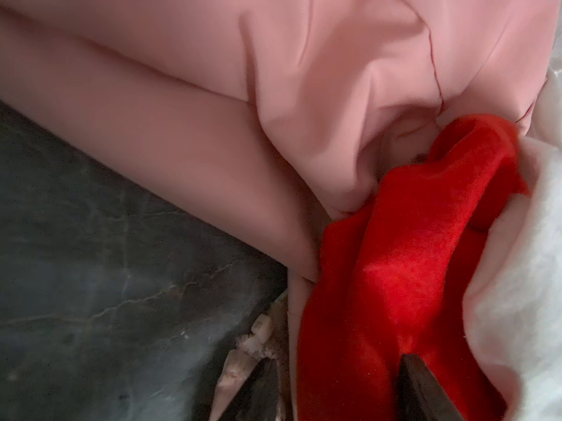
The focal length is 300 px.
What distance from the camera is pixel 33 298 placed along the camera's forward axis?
0.081 meters

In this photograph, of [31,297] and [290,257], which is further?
[290,257]

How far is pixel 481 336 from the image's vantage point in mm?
86

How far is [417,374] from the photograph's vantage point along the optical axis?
7.5cm

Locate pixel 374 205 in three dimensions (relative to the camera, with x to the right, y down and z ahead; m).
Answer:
(0.034, -0.002, 0.105)

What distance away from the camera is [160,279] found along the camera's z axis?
0.100 meters

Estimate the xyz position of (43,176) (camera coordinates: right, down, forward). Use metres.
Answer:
(-0.052, -0.007, 0.081)

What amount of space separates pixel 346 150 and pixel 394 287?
4.6 cm

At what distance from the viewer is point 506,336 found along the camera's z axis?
8.0cm

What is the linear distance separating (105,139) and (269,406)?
71 millimetres

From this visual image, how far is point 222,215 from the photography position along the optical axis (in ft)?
0.314

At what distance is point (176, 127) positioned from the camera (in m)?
0.085

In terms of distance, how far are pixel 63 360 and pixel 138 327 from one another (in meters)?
0.016

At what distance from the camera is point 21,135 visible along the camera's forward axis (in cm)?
7.8

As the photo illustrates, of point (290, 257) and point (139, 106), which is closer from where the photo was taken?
point (139, 106)

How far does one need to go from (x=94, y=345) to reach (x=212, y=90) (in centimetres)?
7.2

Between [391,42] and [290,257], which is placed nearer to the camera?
[391,42]

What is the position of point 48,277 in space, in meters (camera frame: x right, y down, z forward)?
(-0.052, 0.014, 0.082)

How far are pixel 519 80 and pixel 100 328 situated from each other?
0.178 m

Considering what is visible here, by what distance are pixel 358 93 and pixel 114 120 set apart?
0.221ft

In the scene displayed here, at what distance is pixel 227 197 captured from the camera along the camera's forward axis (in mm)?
95
